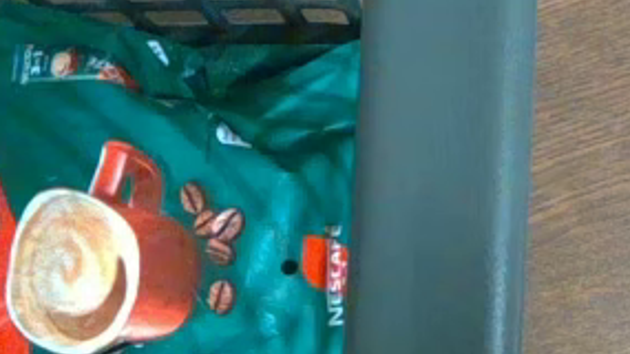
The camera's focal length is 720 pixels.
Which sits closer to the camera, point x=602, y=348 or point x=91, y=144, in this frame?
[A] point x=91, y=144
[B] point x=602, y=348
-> A
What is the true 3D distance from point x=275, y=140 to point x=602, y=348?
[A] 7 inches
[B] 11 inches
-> A
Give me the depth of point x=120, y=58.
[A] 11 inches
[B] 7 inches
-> A
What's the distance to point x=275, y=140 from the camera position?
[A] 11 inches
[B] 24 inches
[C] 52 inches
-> A
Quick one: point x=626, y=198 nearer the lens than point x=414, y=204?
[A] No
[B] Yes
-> A
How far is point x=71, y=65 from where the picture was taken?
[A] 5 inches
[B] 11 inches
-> B
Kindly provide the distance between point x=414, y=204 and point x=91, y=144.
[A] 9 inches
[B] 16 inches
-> A
